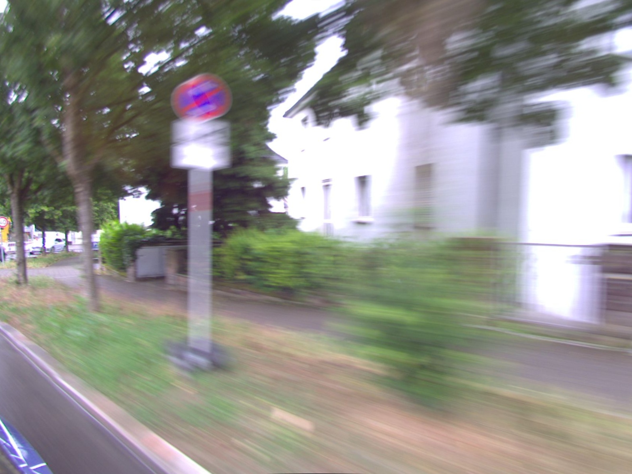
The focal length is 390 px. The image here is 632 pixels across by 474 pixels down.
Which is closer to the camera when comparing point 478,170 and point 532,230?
point 532,230

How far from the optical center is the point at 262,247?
934cm

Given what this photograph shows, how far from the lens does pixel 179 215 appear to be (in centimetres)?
1643

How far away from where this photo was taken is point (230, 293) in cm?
976

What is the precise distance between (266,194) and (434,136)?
10.5m

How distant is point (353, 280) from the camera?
761 centimetres

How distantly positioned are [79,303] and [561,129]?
9.17 metres

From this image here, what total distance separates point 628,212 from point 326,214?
1000 cm

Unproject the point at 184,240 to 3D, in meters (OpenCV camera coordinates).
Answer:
(-5.04, 0.14, 15.12)

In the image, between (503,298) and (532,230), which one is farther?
(532,230)

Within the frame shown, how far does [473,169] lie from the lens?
7421mm

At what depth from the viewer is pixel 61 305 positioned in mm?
7904

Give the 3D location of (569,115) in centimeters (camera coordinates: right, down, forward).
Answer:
(282, -130, 435)

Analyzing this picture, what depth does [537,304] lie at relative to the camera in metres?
6.28

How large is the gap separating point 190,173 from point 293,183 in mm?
3717

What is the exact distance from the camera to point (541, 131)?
6.12 m

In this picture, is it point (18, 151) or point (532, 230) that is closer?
point (532, 230)

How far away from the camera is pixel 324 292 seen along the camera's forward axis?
7964 millimetres

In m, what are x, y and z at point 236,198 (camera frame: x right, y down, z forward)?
(-2.15, -1.02, 10.65)

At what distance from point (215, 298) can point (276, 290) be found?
1.75 meters

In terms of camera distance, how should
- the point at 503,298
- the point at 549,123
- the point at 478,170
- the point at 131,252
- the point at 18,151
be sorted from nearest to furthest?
the point at 549,123 → the point at 503,298 → the point at 478,170 → the point at 18,151 → the point at 131,252

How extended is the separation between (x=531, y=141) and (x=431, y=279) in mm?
2636

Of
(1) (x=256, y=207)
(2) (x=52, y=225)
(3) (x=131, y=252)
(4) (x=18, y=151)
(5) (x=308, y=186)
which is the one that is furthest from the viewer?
(2) (x=52, y=225)
